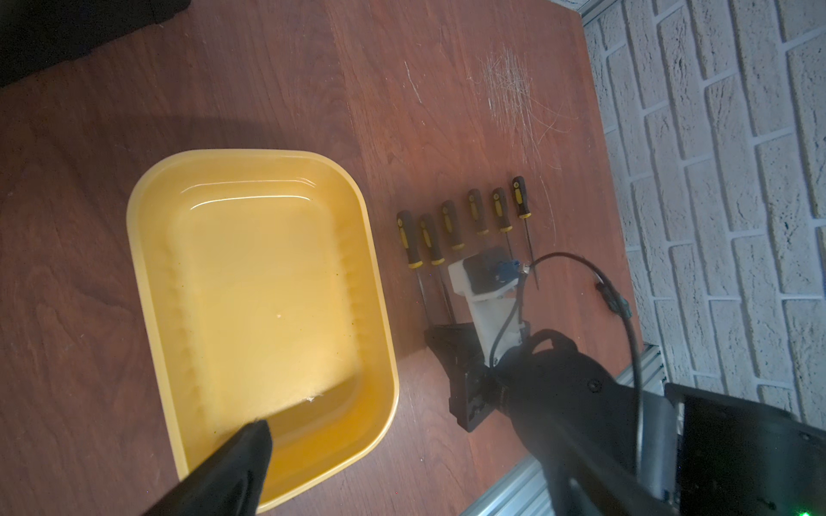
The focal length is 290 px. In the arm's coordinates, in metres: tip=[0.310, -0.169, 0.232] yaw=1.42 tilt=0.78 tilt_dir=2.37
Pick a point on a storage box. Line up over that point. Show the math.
Storage box: at (134, 233)
Where the gripper would land: (296, 346)
Gap right in the image ≈ -0.111 m
Gap up in the image ≈ 0.080 m
Image right, in the arm's axes = (cos(yaw), sin(yaw)) = (cos(1.42), sin(1.42)) = (0.150, 0.989)
Image up, in the arm's axes = (-sin(yaw), cos(yaw)) = (-0.989, 0.150)
Move = gap right · image right + gap up · image up = -0.111 · (0.150, 0.989) + 0.080 · (-0.989, 0.150) = (-0.096, -0.098) m
New position = tip + move = (0.310, -0.169) + (-0.096, -0.098) = (0.214, -0.267) m
Distance to move = √((-0.096)² + (-0.098)²) = 0.137 m
Lined up before the move (within 0.02 m)? 0.137 ≥ 0.02, so no
